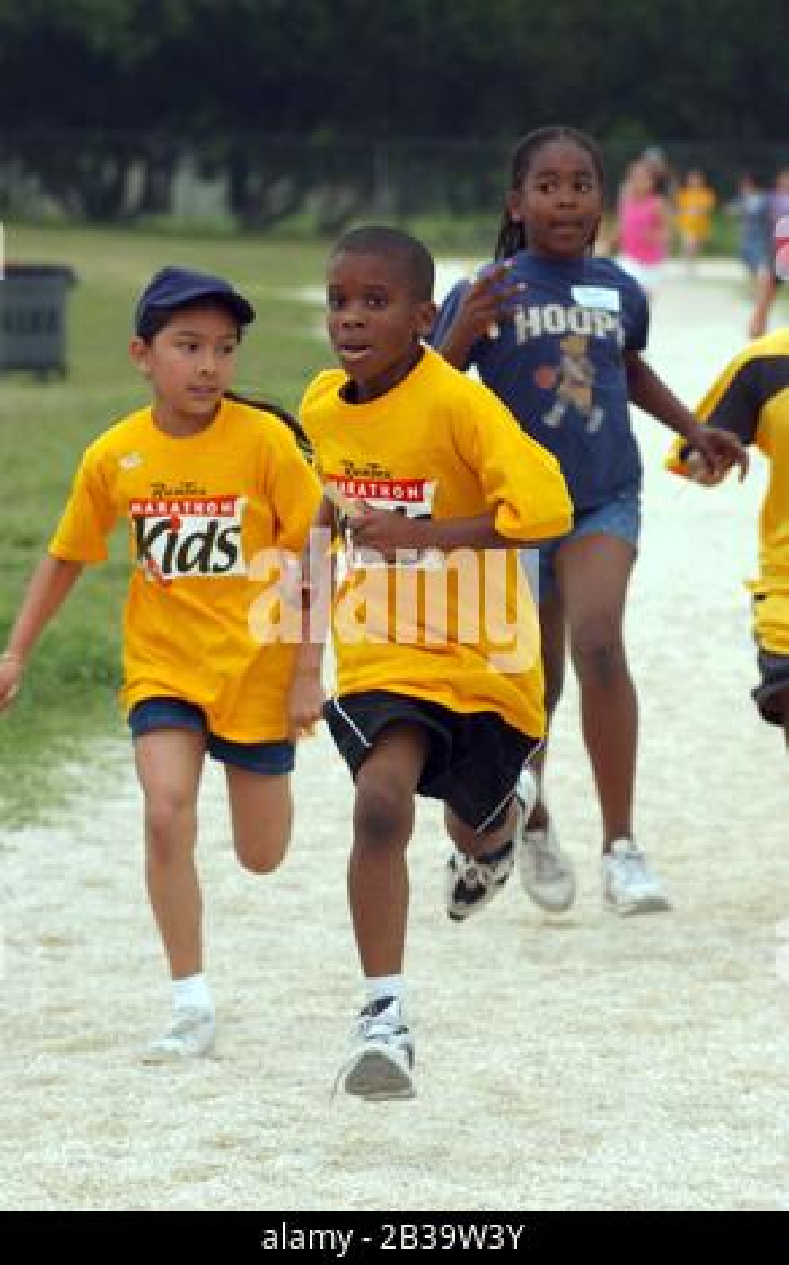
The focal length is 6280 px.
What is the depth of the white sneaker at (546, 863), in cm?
1569.4
